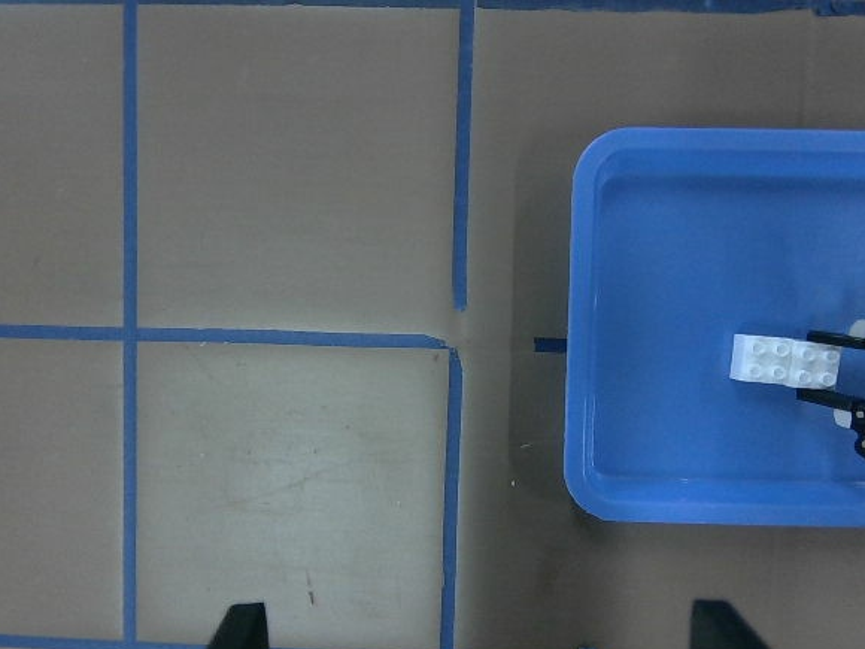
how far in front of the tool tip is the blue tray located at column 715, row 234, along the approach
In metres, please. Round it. 0.35
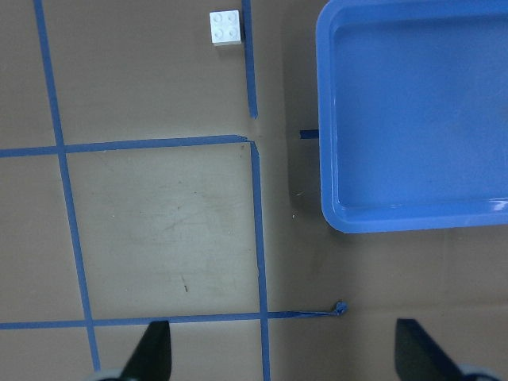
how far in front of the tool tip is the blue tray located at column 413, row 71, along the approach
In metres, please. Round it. 0.29
